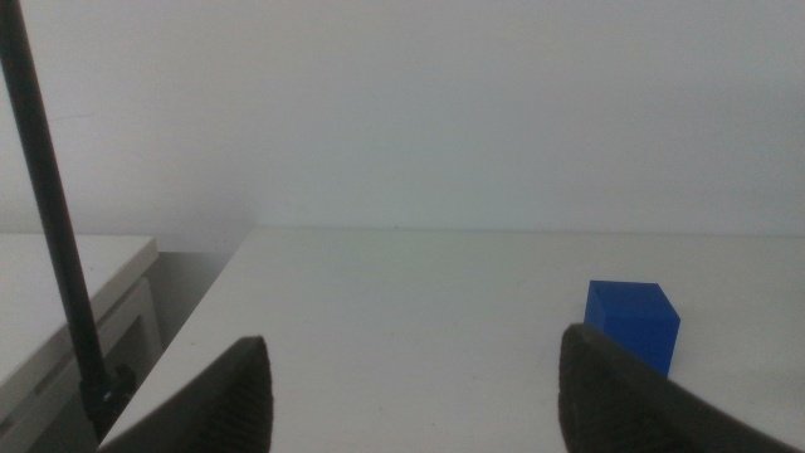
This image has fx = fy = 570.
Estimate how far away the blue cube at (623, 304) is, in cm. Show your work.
Physical span ≈ 6.8 cm
Endpoints: (592, 283), (675, 340)
Span in pixels = √((675 - 592)² + (340 - 283)²) = 101 px
Distance from the camera = focal length · physical span / span in pixels = 570 · 6.8 / 101 = 38.4 cm
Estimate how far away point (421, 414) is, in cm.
38.7
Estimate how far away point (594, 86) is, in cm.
59.0
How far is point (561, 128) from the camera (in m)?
0.611
